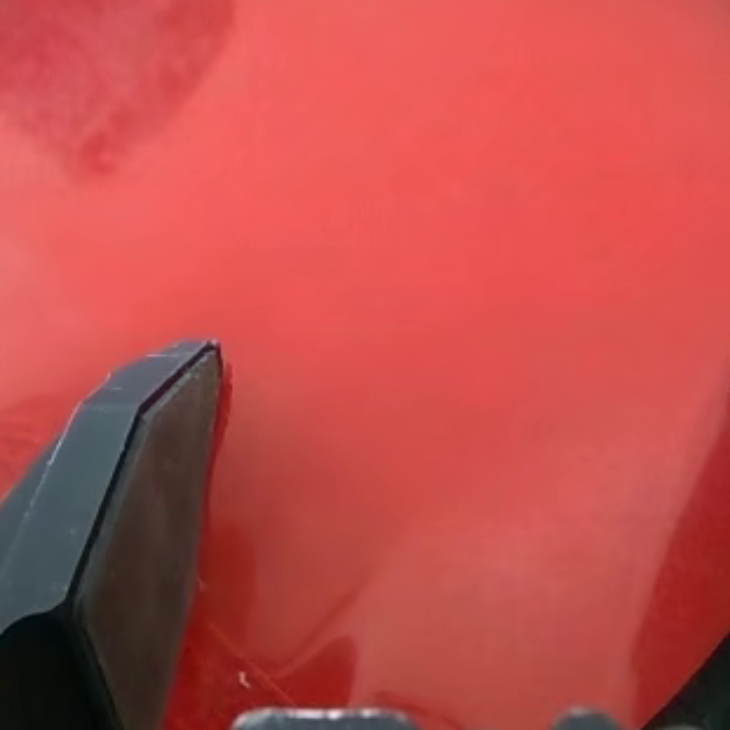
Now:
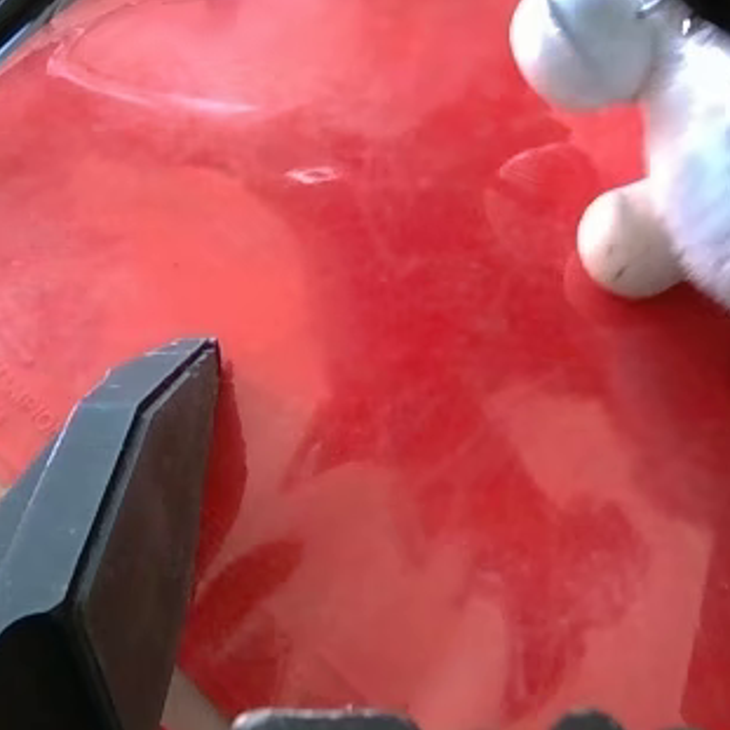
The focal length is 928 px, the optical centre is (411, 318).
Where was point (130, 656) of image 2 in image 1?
on the gripper
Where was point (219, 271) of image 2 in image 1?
[131, 267]
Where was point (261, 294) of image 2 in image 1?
[172, 291]
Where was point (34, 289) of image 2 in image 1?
out of view
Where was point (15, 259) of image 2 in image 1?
out of view
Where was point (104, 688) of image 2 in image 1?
on the gripper
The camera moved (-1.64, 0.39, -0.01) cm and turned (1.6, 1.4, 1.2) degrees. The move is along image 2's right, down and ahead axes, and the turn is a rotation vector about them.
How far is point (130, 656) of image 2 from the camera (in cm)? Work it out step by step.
Match in image 1: it moves with the camera, so can't triangulate
Estimated depth ≈ 8.3 cm
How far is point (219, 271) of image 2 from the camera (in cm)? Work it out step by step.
Match in image 1: (131, 267)
Lens distortion: small
Without the rotation = (131, 267) rotated by (-1.6, -1.4, -1.2) degrees = (106, 299)
Parallax in x = 106 − 219 = -113 px
Pixels from centre = 106 − 411 = -305 px
Depth = (focal length × move right − pixels from centre × move ahead) / parallax = (928 × (-1.64) − (-305) × (-0.01)) / (-113) = (-1521.92 − 3.05) / (-113) = -1524.97 / (-113) = 13.5 cm
